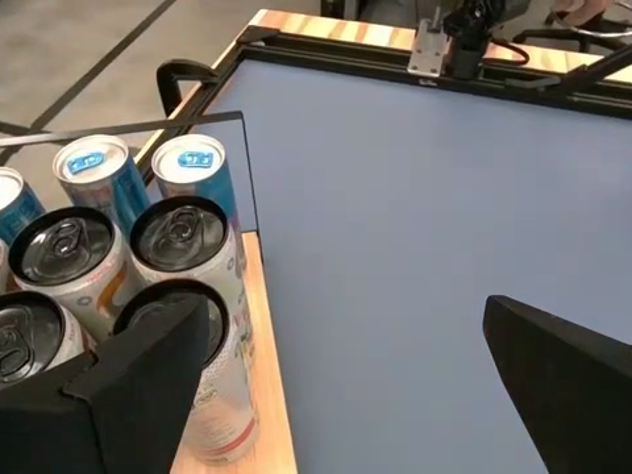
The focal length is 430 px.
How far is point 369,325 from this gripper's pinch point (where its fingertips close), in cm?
34.5

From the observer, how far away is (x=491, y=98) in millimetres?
698

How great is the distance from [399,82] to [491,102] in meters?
0.154

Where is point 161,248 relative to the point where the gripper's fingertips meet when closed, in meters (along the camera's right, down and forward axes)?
(-0.091, -0.014, 0.118)

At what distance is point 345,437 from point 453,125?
49.0 cm

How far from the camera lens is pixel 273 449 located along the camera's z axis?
0.322 metres

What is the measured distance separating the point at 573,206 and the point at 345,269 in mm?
320

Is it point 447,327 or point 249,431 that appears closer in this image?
point 249,431

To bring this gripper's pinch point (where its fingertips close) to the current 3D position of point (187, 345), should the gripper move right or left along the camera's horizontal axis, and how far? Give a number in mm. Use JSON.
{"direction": "left", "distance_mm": 36}

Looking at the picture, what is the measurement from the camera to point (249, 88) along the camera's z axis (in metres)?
0.710

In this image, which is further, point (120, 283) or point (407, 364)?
point (407, 364)

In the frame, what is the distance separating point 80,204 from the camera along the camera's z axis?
30.4 centimetres

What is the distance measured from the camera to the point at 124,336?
80 mm

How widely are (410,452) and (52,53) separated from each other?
2765 millimetres

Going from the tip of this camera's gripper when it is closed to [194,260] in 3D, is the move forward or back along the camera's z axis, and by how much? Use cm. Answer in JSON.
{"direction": "forward", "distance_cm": 11.3}

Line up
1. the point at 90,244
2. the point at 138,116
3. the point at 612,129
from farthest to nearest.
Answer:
the point at 138,116 → the point at 612,129 → the point at 90,244

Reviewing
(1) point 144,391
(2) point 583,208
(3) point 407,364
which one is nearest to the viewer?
(1) point 144,391

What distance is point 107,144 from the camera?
31.5 centimetres

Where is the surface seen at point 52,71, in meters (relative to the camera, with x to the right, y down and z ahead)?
(-1.378, -0.861, 2.182)

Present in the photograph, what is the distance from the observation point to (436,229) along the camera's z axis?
531 millimetres

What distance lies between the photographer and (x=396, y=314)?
454 mm

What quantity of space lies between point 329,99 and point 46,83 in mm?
2044

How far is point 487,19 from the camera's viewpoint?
0.592 metres

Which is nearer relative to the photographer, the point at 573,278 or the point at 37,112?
the point at 573,278

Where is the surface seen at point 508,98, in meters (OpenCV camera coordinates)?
(0.308, -0.222, 0.686)

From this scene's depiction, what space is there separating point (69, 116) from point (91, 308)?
2011mm

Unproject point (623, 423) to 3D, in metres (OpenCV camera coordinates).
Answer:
(0.048, 0.029, 0.066)
